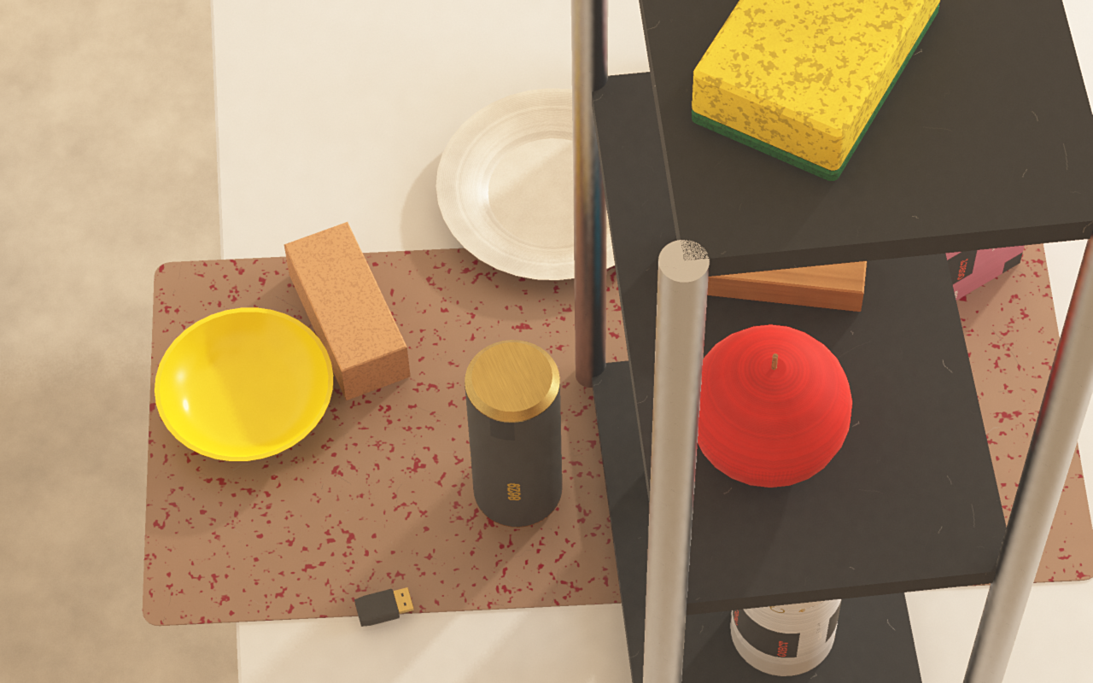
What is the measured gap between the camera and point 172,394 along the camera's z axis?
1628mm

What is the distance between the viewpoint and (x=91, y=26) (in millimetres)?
2583

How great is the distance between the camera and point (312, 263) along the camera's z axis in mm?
1650

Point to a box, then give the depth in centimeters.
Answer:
(347, 311), 163.1 centimeters

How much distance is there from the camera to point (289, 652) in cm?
155.4

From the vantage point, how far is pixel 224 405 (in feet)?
5.36

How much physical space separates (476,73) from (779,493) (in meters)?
0.59

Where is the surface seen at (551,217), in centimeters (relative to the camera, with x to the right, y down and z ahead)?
(0.3, -7.9, 170.3)

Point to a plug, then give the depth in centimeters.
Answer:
(382,606), 155.7 centimeters

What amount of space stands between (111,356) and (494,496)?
90.4 centimetres

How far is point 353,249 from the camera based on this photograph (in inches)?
65.13

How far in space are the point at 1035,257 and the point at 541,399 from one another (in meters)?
0.38

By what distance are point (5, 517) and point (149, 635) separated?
17.4 cm

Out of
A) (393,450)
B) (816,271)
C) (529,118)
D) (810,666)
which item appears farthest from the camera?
(529,118)

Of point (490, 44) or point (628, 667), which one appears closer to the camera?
point (628, 667)

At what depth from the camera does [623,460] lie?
5.253 feet

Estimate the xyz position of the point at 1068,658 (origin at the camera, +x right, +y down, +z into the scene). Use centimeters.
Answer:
(30.0, 18.3, 154.4)

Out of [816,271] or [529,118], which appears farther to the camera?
[529,118]

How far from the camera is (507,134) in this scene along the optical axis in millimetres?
1732
